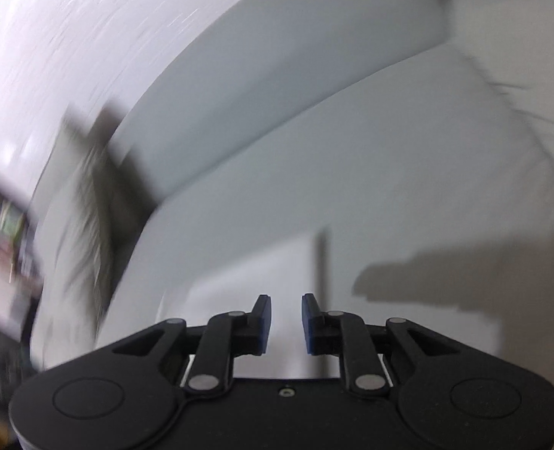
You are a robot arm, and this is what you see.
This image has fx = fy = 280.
Let me know the depth of point (x=417, y=15).
approx. 302 mm
I need to know: is point (x=130, y=308) nearer the camera than point (x=293, y=304) is? Answer yes or no.
no
How far from the camera would you say point (x=368, y=4) is?
approx. 320 mm
I need to know which is nearer the camera, point (x=417, y=363) or point (x=265, y=13).
point (x=417, y=363)
What is the direct line distance between point (x=265, y=13) and point (x=130, y=308)?
approx. 556 mm
I'd like the distance from the camera to point (x=180, y=215).
approx. 522 mm
For the log: distance between point (x=180, y=215) and point (x=368, y=4)?
approx. 496 mm
